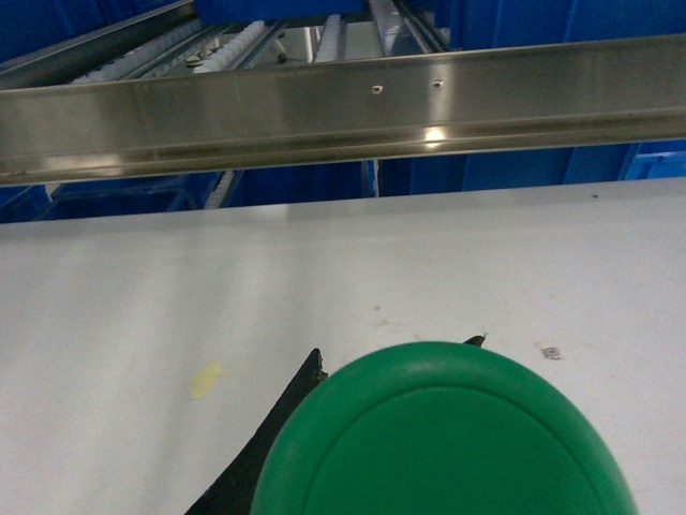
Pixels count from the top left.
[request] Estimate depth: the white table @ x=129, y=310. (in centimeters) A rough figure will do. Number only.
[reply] 44
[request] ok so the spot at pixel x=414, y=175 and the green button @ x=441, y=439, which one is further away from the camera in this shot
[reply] spot at pixel x=414, y=175
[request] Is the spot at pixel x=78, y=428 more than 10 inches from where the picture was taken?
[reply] yep
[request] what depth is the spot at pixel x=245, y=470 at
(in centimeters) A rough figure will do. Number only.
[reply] 8
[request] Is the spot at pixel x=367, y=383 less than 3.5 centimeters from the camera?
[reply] nope
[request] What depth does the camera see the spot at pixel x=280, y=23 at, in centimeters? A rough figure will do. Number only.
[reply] 83
